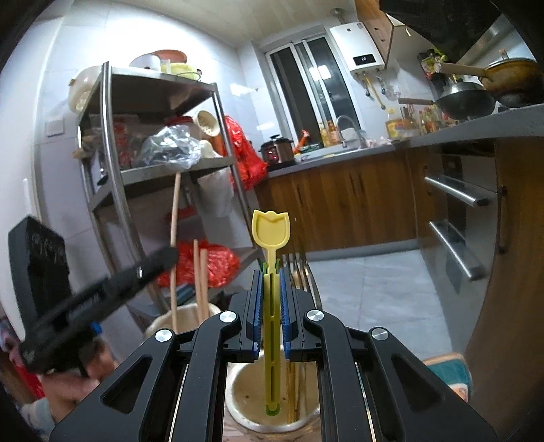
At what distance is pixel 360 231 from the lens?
1466 millimetres

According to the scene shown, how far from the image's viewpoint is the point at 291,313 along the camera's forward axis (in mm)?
81

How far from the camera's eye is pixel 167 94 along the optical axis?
68.4 cm

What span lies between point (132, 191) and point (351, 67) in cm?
192.6

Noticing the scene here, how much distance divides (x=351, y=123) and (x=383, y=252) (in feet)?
3.992

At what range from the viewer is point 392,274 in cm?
116.7

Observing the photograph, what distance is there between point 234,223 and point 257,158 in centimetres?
49.7

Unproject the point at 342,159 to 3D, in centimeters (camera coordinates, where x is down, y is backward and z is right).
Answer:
(-45.5, -134.7, 48.6)

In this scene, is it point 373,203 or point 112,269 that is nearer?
point 112,269

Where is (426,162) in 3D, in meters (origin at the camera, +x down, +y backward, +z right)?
(-0.298, -0.765, 0.735)

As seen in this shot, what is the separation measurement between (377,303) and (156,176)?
3.811 ft

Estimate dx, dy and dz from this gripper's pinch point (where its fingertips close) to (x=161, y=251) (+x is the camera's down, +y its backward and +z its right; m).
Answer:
(-0.015, -0.023, -0.091)

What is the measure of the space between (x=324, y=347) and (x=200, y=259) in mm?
146

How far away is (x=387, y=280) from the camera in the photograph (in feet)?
3.700

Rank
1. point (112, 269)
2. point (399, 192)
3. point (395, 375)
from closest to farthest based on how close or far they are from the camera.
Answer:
point (395, 375)
point (112, 269)
point (399, 192)

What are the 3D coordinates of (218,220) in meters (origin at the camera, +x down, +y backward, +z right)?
(-0.028, -1.284, -0.341)

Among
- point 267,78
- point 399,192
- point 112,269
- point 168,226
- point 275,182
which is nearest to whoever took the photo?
point 112,269

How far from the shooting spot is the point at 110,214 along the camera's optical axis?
679 millimetres

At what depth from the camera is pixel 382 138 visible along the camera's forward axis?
48.25 inches

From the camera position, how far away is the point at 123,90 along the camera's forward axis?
0.487m

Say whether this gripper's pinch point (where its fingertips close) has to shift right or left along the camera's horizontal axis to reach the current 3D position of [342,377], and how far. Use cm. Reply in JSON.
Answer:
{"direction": "right", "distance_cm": 2.0}

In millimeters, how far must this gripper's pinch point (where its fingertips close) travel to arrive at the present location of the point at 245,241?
1411

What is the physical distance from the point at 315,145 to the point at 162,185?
1.578 m

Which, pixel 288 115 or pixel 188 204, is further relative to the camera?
pixel 288 115

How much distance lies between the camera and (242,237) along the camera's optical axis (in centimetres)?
149.2

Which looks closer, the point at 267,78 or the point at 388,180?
the point at 388,180

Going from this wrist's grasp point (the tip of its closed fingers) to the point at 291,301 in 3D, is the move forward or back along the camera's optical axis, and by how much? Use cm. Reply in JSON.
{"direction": "back", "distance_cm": 4.1}
